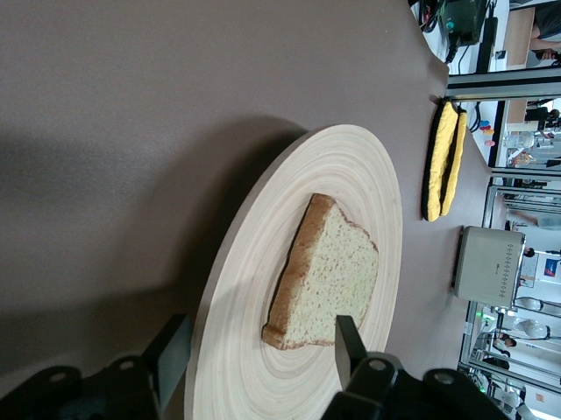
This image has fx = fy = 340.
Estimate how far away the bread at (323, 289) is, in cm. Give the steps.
Real size ~ 10.6 cm
Edge pixels: (305, 345), (347, 220)
Size in pixels = sqrt((347 - 305)**2 + (345 - 220)**2) = 132 px
Depth = focal length * real size / size in pixels = 340 * 10.6 / 132 = 27.3 cm
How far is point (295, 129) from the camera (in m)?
0.277
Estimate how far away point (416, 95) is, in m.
0.530
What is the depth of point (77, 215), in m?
0.149
